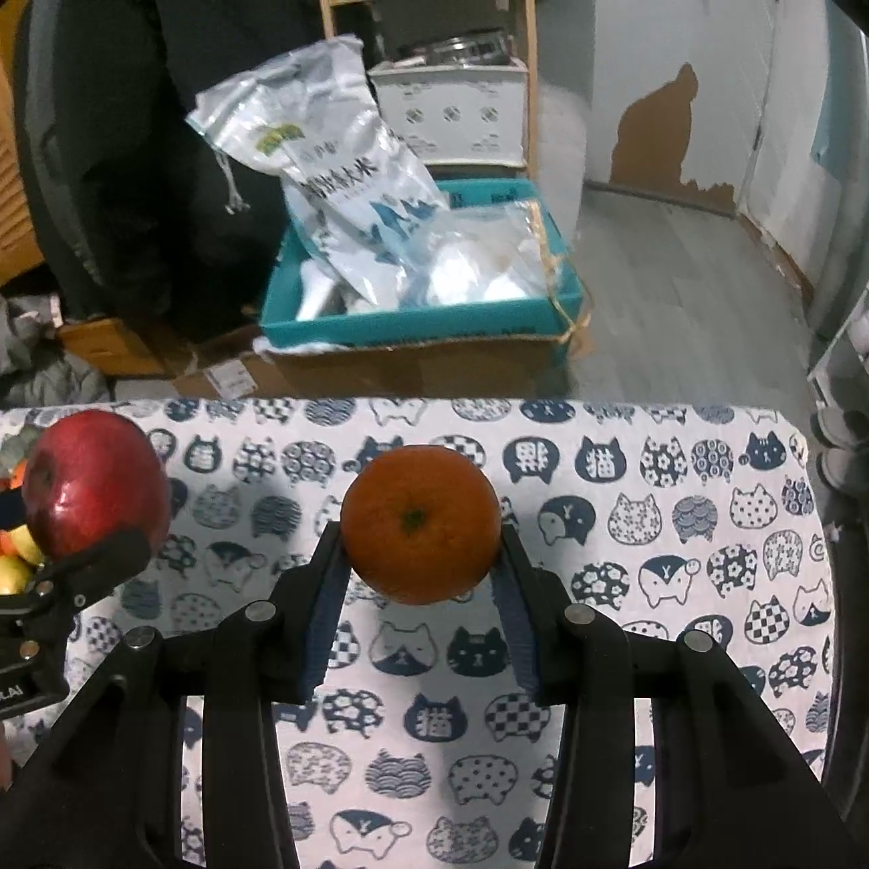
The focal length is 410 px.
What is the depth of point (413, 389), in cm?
51.0
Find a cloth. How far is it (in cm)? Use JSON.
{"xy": [671, 520], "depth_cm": 25.2}
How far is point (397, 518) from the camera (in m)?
0.097
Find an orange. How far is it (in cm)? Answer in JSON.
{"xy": [419, 517], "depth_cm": 9.6}
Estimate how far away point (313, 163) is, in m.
0.378
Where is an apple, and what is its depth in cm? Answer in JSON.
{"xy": [95, 478], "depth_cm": 11.5}
